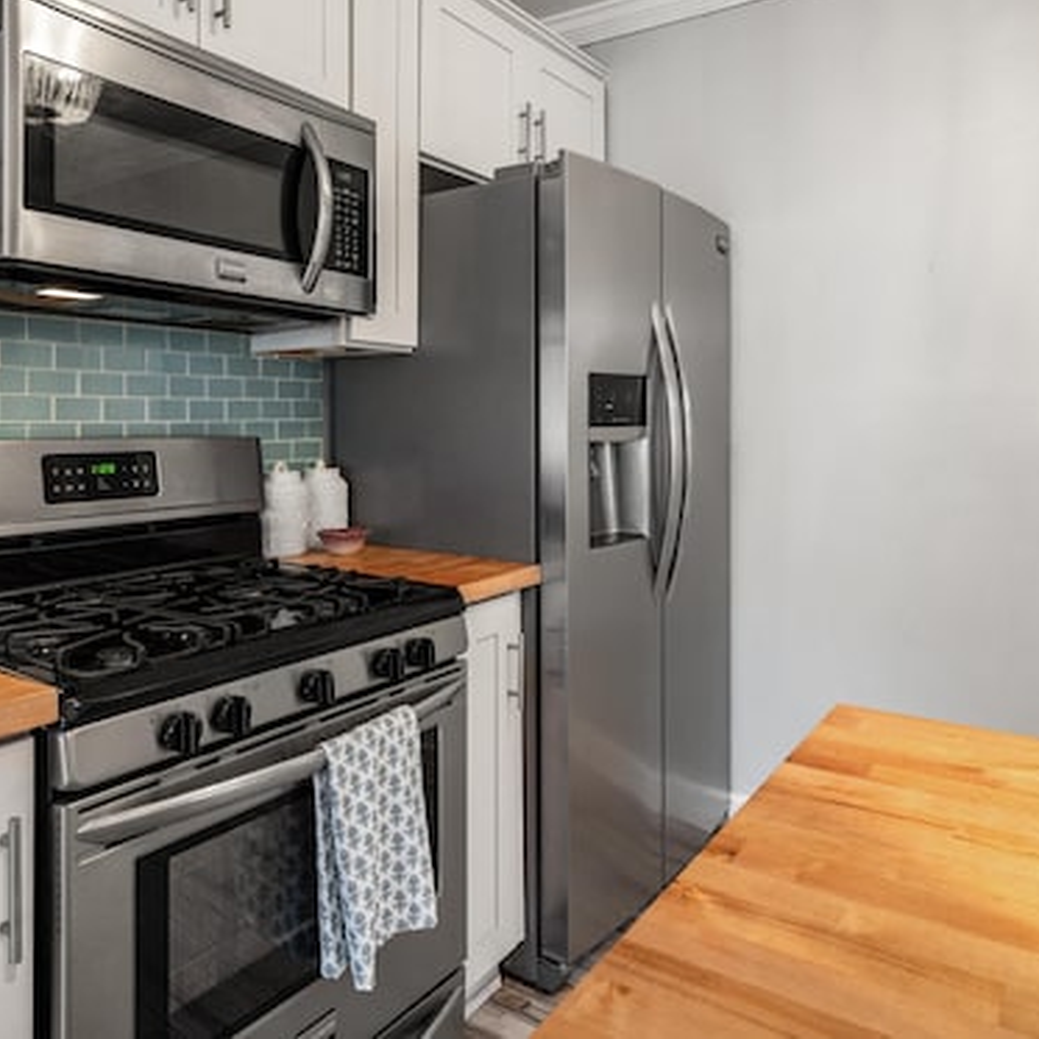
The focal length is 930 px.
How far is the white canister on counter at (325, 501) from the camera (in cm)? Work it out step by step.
Opposite edges: (316, 463), (318, 540)
Real size ≈ 19.5 cm
Size in the image = √((318 - 316)² + (540 - 463)²) = 77 px
Distance from the camera = focal length × real size / size in the image = 930 × 19.5 / 77 = 235.5 cm
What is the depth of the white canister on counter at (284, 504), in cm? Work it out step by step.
Opposite edges: (282, 461), (289, 558)
Real size ≈ 23.6 cm
Size in the image = √((289 - 282)² + (558 - 461)²) = 97 px
Distance from the camera = focal length × real size / size in the image = 930 × 23.6 / 97 = 226.3 cm
